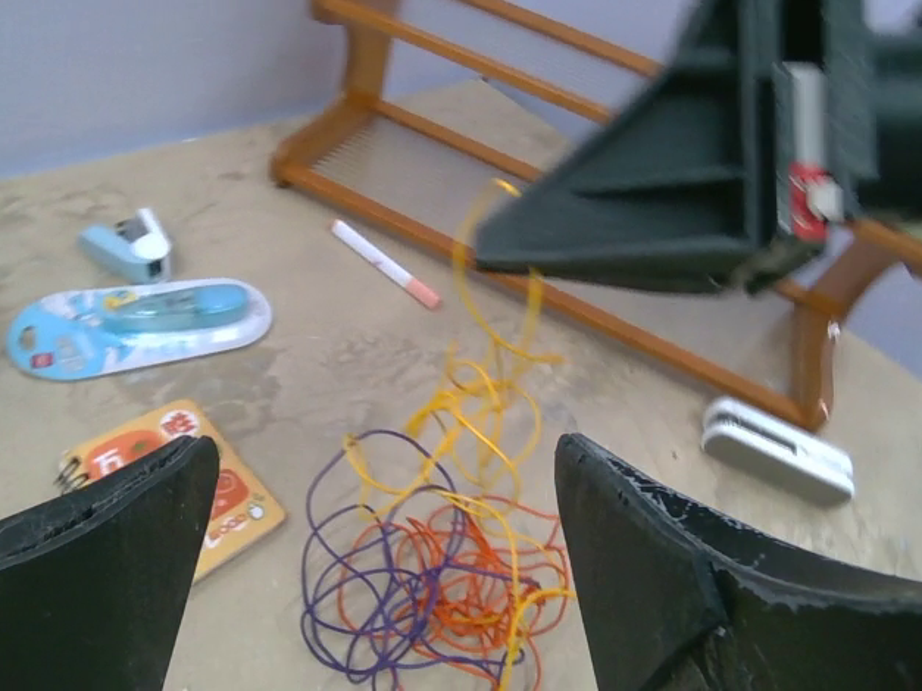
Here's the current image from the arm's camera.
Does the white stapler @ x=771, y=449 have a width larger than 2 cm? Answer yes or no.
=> Yes.
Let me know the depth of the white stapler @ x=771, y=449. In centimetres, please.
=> 44.0 cm.
